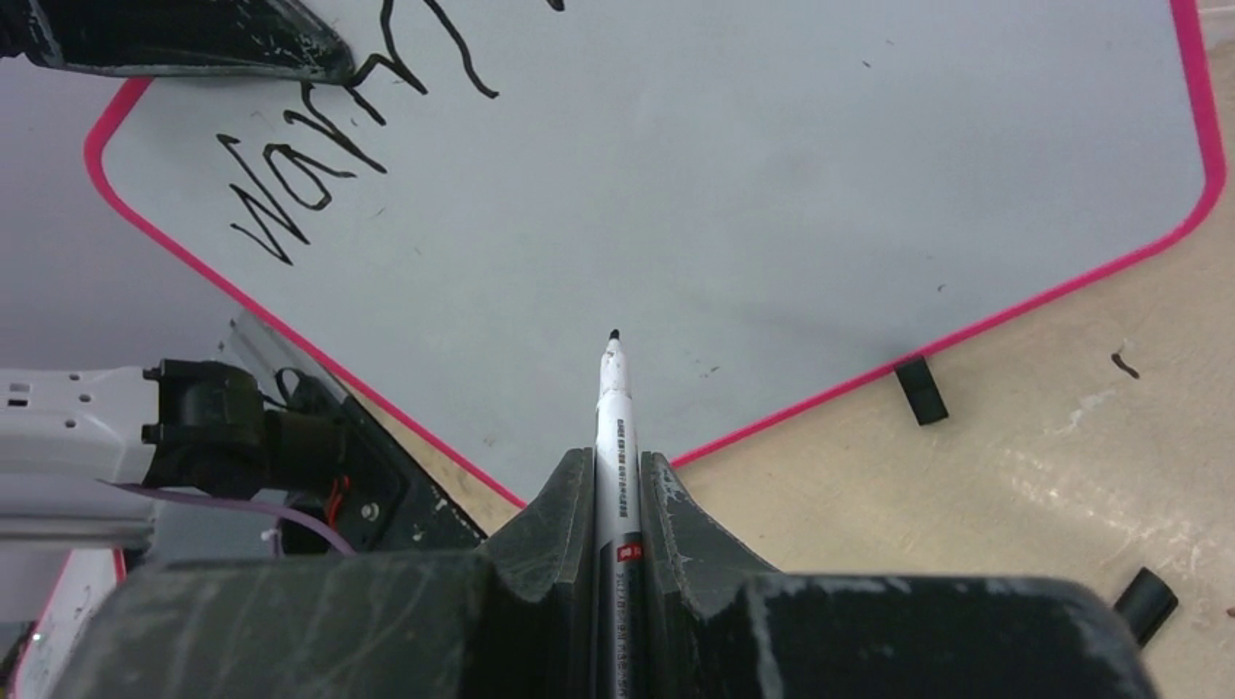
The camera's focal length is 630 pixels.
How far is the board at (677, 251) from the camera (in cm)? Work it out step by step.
Actual size ~ 39.5 cm
Endpoints: (174, 251), (1158, 251)
Size in pixels = 1158 - 174 = 984 px
Depth = focal length * actual size / size in pixels = 630 * 39.5 / 984 = 25.3 cm
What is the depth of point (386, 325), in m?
0.283
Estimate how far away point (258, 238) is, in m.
0.255
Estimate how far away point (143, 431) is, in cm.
39.5
